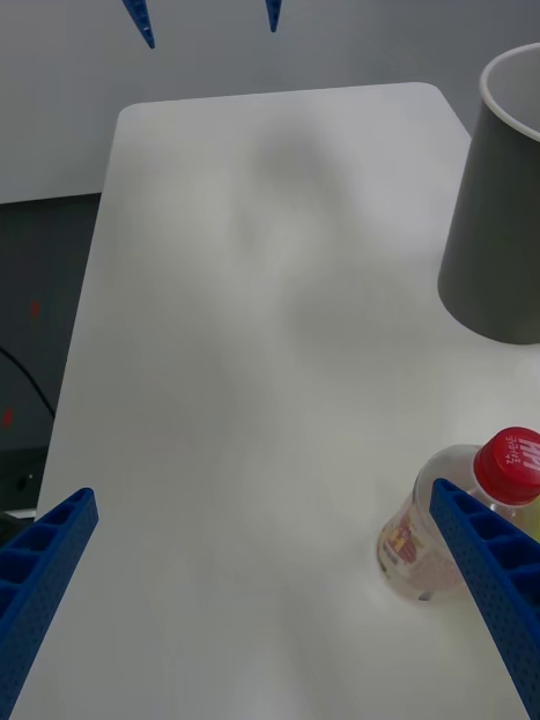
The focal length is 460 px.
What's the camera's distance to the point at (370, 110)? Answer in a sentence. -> By my estimate, the point at (370, 110) is 82.9 cm from the camera.
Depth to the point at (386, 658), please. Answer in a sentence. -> The z-distance from the camera to the point at (386, 658) is 33.5 cm.
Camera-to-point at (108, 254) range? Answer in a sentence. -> Relative to the camera, the point at (108, 254) sits at a depth of 59.8 cm.
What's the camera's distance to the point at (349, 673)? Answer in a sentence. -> The camera is separated from the point at (349, 673) by 33.0 cm.
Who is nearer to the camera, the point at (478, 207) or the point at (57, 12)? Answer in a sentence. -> The nearer to the camera, of the point at (478, 207) and the point at (57, 12), is the point at (478, 207).
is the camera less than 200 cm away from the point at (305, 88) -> Yes
